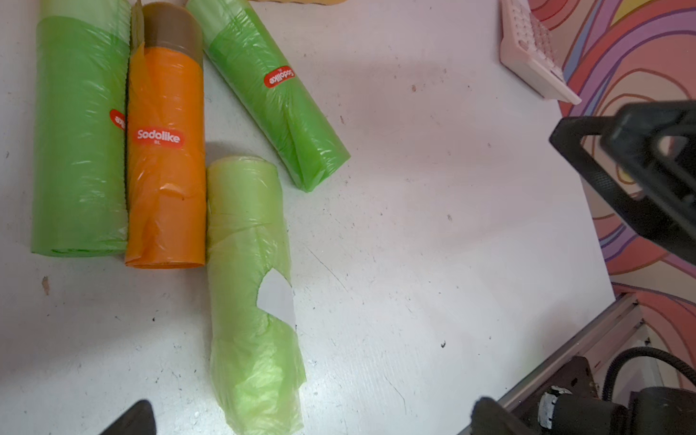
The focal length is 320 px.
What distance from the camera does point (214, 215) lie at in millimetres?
184

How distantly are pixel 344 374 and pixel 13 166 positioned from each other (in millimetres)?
251

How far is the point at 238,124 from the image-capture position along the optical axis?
0.792 feet

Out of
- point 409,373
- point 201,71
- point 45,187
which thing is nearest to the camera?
point 45,187

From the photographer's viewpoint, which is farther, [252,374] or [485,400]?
[252,374]

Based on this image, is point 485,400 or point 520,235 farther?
point 520,235

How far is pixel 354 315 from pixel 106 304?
177 millimetres

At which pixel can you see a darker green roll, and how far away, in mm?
[77,146], 150 mm

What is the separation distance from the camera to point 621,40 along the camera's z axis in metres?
0.537

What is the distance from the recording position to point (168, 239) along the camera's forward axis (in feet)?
0.527

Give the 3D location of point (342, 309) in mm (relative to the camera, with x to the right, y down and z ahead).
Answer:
(-6, 71, 261)

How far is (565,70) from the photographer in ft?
1.959

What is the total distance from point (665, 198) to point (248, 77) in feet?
0.721

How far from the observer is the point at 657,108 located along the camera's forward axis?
4.94 inches

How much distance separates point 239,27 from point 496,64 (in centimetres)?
37.8

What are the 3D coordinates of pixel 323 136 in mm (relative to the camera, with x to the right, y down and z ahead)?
(-19, -53, 232)

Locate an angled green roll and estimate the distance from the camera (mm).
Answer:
(271, 91), 222 mm

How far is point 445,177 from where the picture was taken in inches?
14.38

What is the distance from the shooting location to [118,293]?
0.574ft

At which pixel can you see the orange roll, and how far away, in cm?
(166,180), 16.7 cm
